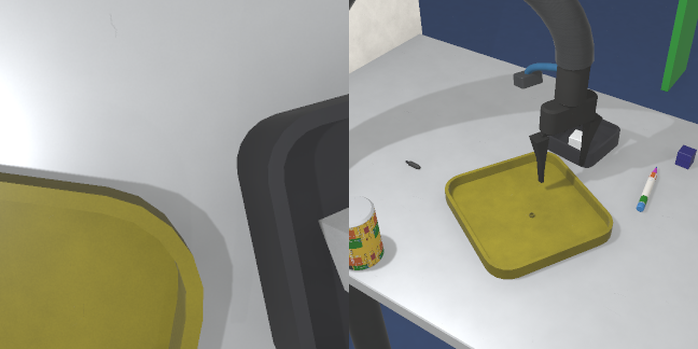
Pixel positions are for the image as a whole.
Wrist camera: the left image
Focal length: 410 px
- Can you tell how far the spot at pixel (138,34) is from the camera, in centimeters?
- Depth: 16.6 centimeters.
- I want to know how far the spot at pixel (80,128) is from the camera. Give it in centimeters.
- Roughly 16.7 centimeters from the viewpoint.
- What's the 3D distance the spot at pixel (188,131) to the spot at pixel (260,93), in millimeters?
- Roughly 32 millimeters.
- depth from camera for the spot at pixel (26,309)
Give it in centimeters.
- The depth is 16.8 centimeters.
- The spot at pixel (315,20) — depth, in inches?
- Estimated at 6.9 inches.
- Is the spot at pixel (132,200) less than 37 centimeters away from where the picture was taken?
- yep
